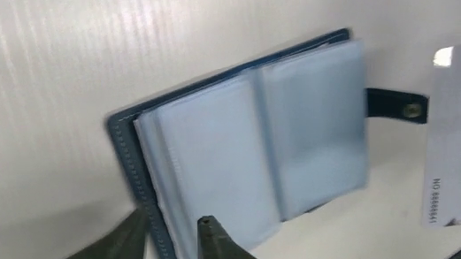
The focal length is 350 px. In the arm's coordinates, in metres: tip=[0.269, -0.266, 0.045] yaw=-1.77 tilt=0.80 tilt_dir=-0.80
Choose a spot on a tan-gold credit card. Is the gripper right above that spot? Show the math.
Tan-gold credit card: pixel (446, 183)
Where the gripper would land: (148, 206)
Error right in the picture ~ 0.107 m
Error up in the picture ~ 0.015 m
Picture right, in the arm's axes = (cos(yaw), sin(yaw)) = (cos(-1.77), sin(-1.77)) = (-0.198, -0.980)
Picture up, in the arm's axes = (-sin(yaw), cos(yaw)) = (0.980, -0.198)
Move = error right * picture right + error up * picture up = 0.107 * (-0.198, -0.980) + 0.015 * (0.980, -0.198) = (-0.006, -0.108) m
New position = tip + move = (0.269, -0.266) + (-0.006, -0.108) = (0.263, -0.374) m
Distance to move = sqrt((-0.006)**2 + (-0.108)**2) = 0.108 m
Lined up (within 0.02 m)? 0.108 >= 0.02, so no
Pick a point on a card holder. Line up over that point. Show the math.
Card holder: pixel (234, 146)
Where the gripper would land: (148, 206)
Error right in the picture ~ 0.047 m
Error up in the picture ~ 0.027 m
Picture right, in the arm's axes = (cos(yaw), sin(yaw)) = (cos(-1.77), sin(-1.77)) = (-0.198, -0.980)
Picture up, in the arm's axes = (-sin(yaw), cos(yaw)) = (0.980, -0.198)
Move = error right * picture right + error up * picture up = 0.047 * (-0.198, -0.980) + 0.027 * (0.980, -0.198) = (0.017, -0.051) m
New position = tip + move = (0.269, -0.266) + (0.017, -0.051) = (0.286, -0.317) m
Distance to move = sqrt(0.017**2 + (-0.051)**2) = 0.054 m
Lined up to begin with (within 0.02 m)? 0.054 >= 0.02, so no
